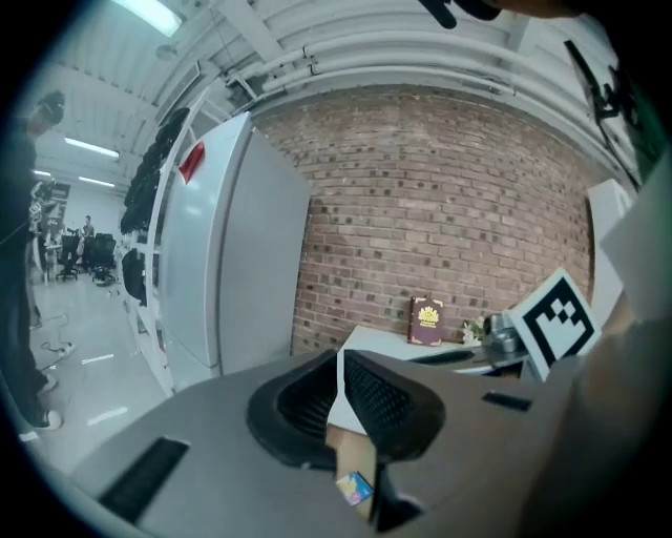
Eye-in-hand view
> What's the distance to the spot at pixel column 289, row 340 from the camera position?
Around 34.9 inches.
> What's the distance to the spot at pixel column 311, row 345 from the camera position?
Around 37.1 inches.
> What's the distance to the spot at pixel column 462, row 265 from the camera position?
Around 27.5 inches.
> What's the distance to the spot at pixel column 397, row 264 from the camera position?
Around 31.7 inches.
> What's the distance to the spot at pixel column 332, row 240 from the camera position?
Around 36.1 inches.
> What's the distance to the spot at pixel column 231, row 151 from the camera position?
Around 14.3 inches.
